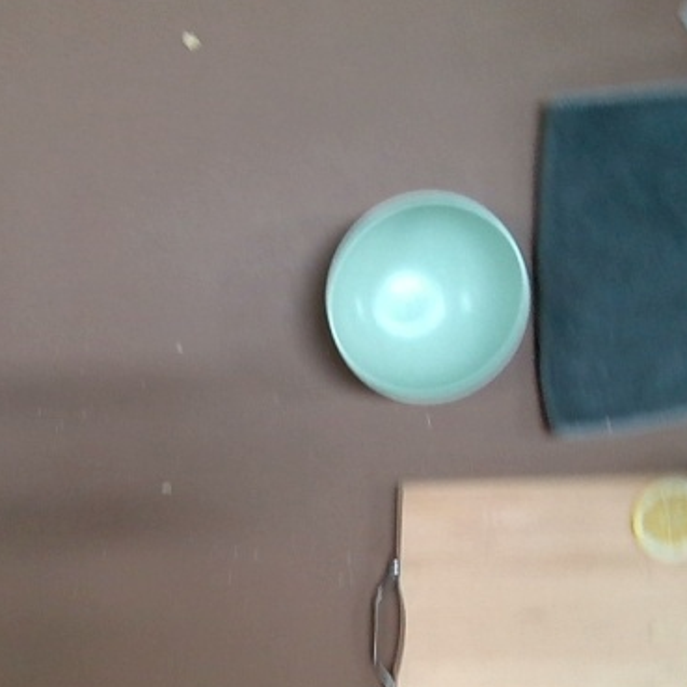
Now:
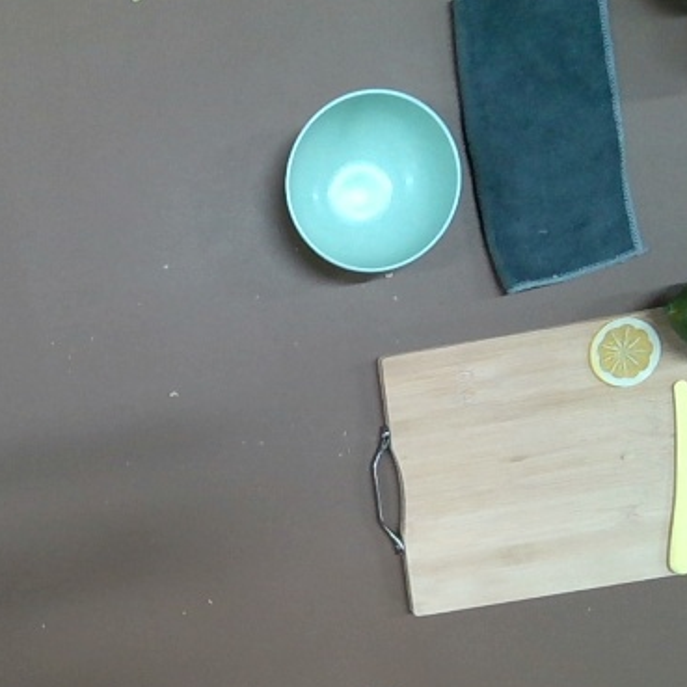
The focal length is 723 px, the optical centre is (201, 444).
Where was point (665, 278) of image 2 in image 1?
out of view
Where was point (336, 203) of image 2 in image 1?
[380, 311]
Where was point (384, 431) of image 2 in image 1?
[393, 562]
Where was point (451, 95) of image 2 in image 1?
[527, 208]
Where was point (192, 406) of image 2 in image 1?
[185, 505]
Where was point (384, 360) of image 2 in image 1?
[405, 486]
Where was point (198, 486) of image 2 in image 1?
[178, 592]
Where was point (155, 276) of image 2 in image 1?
[165, 357]
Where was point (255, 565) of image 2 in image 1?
[229, 684]
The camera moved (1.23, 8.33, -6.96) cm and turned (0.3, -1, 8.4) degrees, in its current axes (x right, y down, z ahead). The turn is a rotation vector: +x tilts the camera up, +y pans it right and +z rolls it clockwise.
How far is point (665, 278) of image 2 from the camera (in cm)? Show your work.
Same point in image 1: out of view, so can't triangulate
Estimated depth ≈ 60.7 cm
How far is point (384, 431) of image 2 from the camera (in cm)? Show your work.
Same point in image 1: (393, 562)
Lens distortion: small
With the camera's turn undone = (393, 562) rotated by (-0.3, 1, -8.4) degrees = (422, 536)
Disparity in y = 536 − 431 = 105 px
Pixels from centre = 536 − 444 = 92 px
Depth = (focal length × move down − pixels from centre × move ahead) ÷ disparity = (723 × 8.33 − 92 × (-6.96)) ÷ 105 = (6022.59 − (-640.32)) ÷ 105 = 6662.91 ÷ 105 = 63.5 cm
